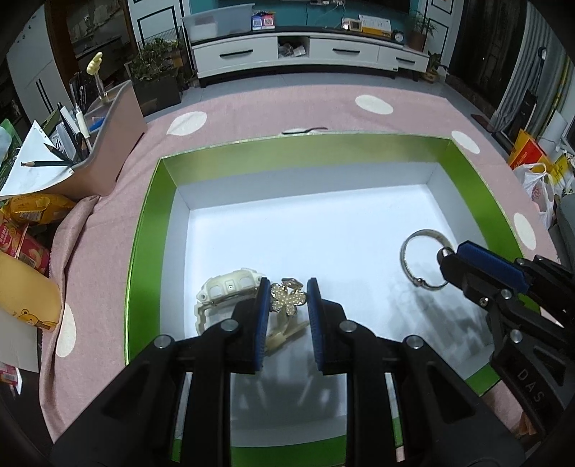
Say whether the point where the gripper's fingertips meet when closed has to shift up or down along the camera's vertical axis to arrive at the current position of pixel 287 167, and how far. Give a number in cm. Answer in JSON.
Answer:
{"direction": "up", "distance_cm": 8.5}

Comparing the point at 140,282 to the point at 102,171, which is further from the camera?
the point at 102,171

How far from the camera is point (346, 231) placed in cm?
19.4

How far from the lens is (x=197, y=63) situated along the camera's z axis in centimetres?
114.5

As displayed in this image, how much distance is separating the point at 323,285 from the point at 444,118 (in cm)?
43.9

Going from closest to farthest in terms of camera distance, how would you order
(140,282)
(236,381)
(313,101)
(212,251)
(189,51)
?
(140,282) < (236,381) < (212,251) < (313,101) < (189,51)

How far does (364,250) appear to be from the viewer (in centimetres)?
18.4

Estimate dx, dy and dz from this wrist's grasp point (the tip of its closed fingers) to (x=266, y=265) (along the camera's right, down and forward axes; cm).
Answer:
(-1.7, -0.4, 4.8)

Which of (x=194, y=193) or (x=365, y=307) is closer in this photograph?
(x=365, y=307)

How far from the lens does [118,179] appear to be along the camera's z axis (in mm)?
243

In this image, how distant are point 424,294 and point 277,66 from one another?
1.76 metres

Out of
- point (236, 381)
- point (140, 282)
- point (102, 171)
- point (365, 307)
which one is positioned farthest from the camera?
point (102, 171)

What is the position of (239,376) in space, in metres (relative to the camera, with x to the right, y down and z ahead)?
(-0.035, 0.108, 0.132)

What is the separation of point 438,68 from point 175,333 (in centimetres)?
294.2

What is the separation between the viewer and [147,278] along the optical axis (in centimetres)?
11.4

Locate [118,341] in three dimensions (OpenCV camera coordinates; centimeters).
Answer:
(-15.5, 10.4, 13.7)

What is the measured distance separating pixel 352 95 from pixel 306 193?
0.27 metres

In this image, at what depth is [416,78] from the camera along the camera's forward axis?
153.6cm

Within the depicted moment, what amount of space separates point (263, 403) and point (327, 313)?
0.10 m

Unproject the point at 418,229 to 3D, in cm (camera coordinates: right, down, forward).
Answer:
(13.1, 0.1, 19.4)

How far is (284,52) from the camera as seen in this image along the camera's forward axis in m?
1.28

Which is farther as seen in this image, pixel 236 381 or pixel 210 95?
pixel 210 95

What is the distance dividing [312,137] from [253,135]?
0.477 ft

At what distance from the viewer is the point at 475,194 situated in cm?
14.9

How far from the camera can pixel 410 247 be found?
0.18 meters

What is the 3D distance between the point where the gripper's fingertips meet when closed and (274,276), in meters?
0.04

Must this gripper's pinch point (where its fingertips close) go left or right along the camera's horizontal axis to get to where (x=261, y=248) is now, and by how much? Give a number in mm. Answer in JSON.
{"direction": "left", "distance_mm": 22}
